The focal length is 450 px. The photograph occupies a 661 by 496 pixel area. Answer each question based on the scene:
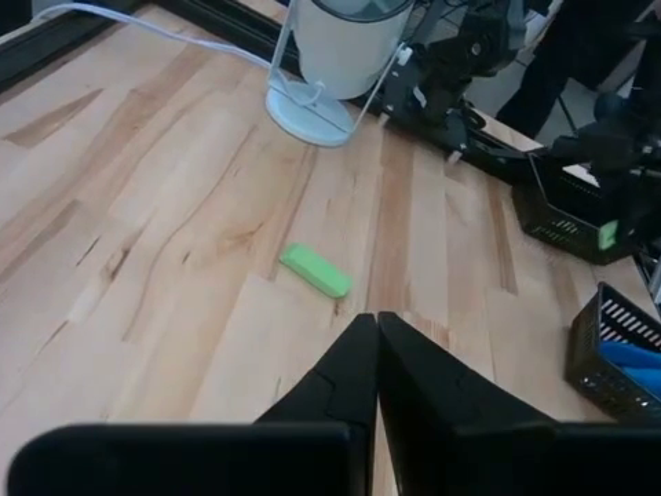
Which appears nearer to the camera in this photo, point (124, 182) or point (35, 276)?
point (35, 276)

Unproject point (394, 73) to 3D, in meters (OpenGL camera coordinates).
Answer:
(0.081, 0.220, -0.562)

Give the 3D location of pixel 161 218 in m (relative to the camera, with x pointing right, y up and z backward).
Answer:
(-0.126, 0.022, -0.335)

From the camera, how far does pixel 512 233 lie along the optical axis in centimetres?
53.5

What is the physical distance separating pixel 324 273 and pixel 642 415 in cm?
30.1

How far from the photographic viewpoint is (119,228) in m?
0.31

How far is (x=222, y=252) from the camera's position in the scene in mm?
337

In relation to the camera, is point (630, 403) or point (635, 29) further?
point (635, 29)

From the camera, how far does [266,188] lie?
0.40 metres

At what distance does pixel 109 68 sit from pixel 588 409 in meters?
0.54

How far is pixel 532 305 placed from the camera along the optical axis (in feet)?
1.50

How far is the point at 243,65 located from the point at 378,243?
27.5cm

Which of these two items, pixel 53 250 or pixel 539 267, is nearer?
pixel 53 250

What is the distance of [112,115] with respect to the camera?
38.2cm

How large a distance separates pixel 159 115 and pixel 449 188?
0.33 m

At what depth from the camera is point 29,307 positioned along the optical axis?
255 mm

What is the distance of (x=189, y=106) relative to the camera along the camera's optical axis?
43.3 centimetres

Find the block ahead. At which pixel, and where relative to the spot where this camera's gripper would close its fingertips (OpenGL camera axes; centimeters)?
(316, 270), offset (-2.3, 0.2, -24.4)
